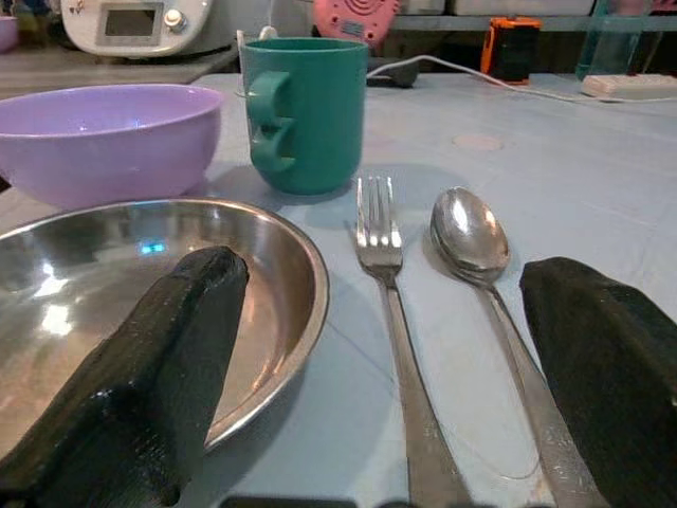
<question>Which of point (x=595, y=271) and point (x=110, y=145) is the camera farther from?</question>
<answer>Point (x=110, y=145)</answer>
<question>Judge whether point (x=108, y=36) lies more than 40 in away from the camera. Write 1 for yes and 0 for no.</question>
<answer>0</answer>
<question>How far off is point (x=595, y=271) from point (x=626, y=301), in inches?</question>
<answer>0.5 in</answer>
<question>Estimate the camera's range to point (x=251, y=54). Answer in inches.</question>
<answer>9.3 in</answer>
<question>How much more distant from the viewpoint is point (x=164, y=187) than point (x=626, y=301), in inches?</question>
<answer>6.4 in</answer>
